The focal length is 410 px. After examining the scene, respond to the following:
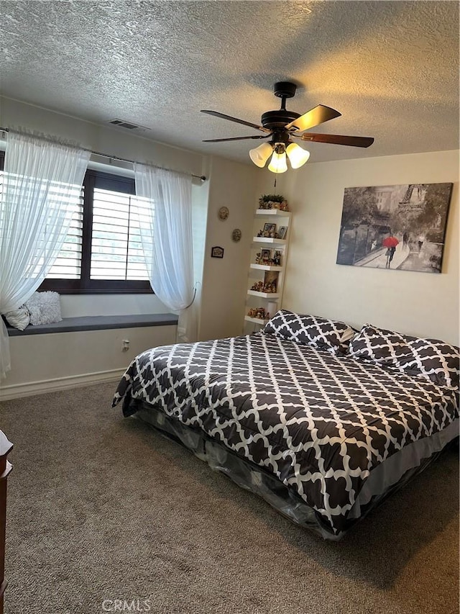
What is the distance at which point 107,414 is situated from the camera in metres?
3.47

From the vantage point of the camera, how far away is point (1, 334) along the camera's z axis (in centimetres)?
334

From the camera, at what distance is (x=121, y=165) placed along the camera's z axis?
4.04 metres

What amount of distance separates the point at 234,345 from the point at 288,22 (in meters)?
2.54

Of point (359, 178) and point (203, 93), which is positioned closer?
point (203, 93)

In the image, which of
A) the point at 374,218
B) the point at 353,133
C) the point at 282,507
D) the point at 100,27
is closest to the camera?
the point at 100,27

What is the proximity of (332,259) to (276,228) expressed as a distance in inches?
32.5

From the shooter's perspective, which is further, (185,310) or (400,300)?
(185,310)

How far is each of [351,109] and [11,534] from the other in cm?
324

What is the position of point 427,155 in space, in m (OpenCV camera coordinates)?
(1.79, -1.37, 3.73)

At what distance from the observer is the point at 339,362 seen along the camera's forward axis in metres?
3.57

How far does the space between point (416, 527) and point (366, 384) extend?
942 mm

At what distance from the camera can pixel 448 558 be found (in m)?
2.16

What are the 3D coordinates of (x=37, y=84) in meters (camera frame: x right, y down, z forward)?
(-1.36, -1.57, 2.91)

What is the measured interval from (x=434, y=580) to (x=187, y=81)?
3.07 metres

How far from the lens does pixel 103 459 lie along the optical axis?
279 cm

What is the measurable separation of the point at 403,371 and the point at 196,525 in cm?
210

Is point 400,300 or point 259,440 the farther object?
point 400,300

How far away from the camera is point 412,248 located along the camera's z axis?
3.83 metres

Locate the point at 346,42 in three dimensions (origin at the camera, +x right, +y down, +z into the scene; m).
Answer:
(0.56, -1.27, 1.98)

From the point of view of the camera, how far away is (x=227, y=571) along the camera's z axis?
6.38ft

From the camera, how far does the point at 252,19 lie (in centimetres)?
185

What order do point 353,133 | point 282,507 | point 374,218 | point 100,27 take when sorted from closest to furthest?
1. point 100,27
2. point 282,507
3. point 353,133
4. point 374,218
